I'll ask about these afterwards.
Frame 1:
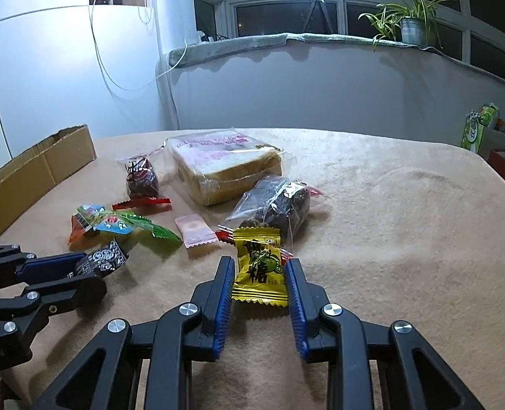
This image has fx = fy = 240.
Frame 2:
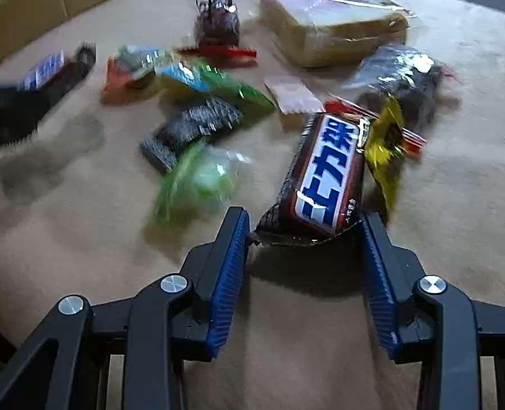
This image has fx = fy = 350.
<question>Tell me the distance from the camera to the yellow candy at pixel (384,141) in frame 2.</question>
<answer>approximately 0.132m</answer>
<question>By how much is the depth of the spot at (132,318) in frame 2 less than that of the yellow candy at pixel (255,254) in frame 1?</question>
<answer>0.054m</answer>
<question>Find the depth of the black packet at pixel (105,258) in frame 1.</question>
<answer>approximately 0.128m</answer>
